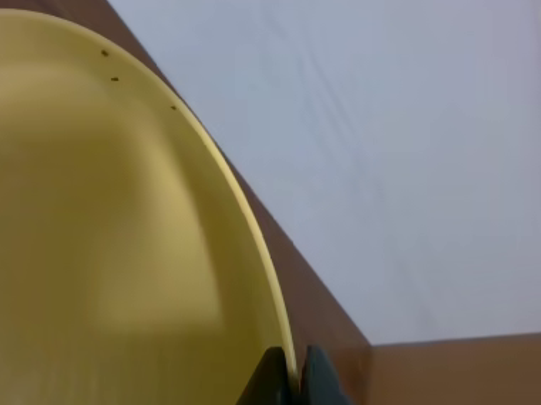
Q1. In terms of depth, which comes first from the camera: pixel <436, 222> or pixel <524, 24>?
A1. pixel <524, 24>

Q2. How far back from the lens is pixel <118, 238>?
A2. 123 millimetres

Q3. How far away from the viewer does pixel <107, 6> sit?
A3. 461 millimetres

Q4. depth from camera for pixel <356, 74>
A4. 437 millimetres

